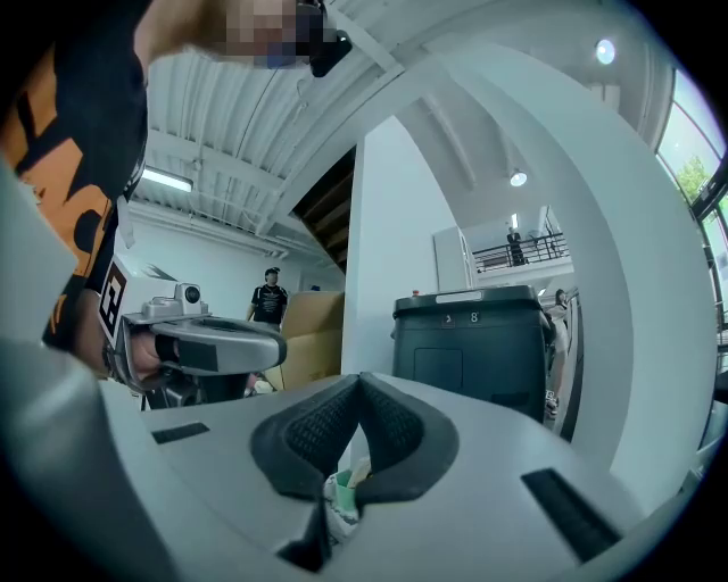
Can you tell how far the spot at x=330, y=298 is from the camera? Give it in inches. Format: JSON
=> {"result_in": 31.1}
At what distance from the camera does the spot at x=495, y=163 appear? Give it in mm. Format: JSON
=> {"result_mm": 2227}
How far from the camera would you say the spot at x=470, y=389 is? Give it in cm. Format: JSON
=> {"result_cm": 41.2}
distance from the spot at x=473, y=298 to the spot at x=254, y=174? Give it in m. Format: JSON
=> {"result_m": 2.223}
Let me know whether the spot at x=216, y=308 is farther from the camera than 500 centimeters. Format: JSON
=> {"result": false}
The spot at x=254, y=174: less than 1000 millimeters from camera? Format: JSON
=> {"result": false}
